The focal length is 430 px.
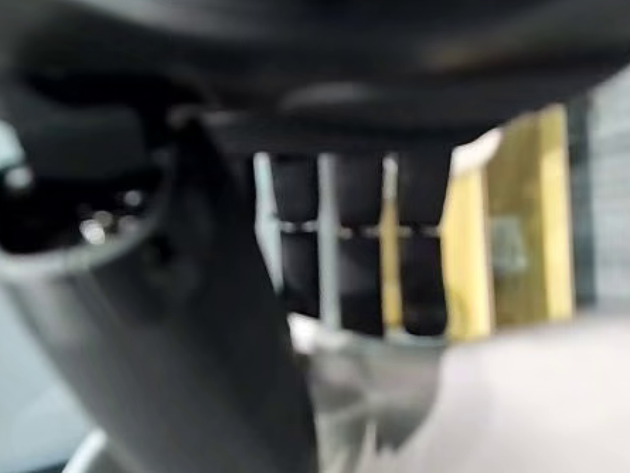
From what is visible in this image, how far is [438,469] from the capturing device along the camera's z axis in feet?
0.369

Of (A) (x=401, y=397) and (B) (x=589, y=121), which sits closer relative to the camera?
(A) (x=401, y=397)

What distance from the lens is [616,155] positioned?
0.649m

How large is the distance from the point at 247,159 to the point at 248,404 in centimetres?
6.1

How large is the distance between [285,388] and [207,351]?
0.074 ft

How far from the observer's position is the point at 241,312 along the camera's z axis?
69mm

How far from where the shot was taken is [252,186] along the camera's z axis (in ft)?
0.387

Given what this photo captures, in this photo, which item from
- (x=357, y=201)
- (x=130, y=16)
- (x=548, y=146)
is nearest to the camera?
(x=130, y=16)

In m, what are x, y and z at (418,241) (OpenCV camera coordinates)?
(0.034, 0.002, 0.137)

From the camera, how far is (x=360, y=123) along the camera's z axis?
65 millimetres

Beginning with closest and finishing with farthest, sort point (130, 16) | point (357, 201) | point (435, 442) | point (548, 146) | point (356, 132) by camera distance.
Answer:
point (130, 16), point (356, 132), point (435, 442), point (357, 201), point (548, 146)

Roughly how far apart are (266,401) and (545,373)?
3.33 inches

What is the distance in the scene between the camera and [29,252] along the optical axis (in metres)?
0.059

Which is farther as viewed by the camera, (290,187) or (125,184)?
(290,187)

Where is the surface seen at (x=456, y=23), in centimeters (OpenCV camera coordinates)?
(1.5, -2.3, 4.6)

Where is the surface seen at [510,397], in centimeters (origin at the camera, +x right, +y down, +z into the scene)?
(5.5, 4.6, 11.7)

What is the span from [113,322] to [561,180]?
62.5cm

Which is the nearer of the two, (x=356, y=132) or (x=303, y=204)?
(x=356, y=132)

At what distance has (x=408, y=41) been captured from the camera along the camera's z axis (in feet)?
0.153

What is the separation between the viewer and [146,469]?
0.259ft

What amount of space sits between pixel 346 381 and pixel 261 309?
2.12 inches

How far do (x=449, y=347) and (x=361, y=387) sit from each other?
3.0 cm

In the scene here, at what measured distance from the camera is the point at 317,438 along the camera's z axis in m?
0.097
